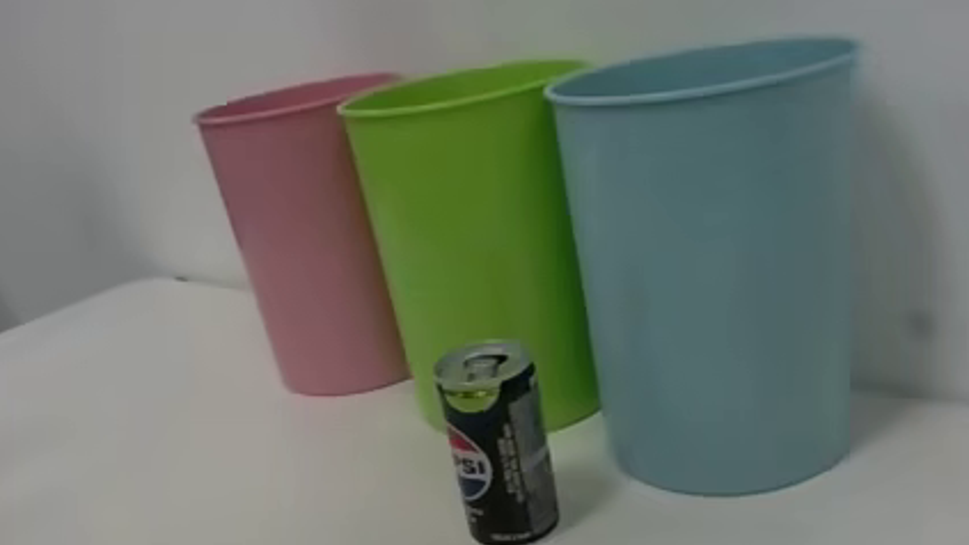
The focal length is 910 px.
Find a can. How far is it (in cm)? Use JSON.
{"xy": [491, 406], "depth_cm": 45.0}
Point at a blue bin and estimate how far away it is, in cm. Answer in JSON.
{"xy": [713, 227], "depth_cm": 43.7}
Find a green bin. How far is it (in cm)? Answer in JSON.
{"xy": [463, 202], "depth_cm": 53.7}
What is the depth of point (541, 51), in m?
0.63
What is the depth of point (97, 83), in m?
1.01
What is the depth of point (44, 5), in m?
1.01
